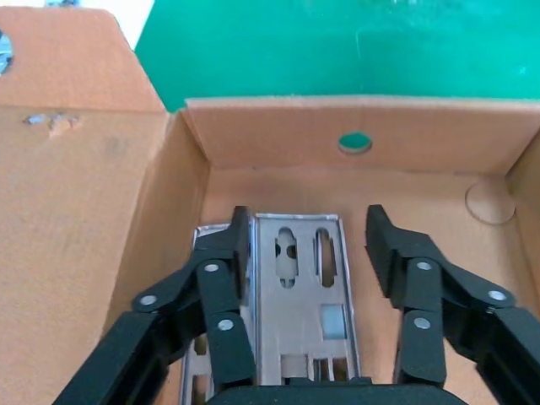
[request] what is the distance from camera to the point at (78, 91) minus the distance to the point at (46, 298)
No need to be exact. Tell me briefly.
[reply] Just about 5 cm.
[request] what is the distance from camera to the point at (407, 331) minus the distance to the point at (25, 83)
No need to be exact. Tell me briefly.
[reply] Just about -10 cm.
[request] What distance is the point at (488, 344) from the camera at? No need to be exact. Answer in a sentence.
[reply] I'd say 10 cm.
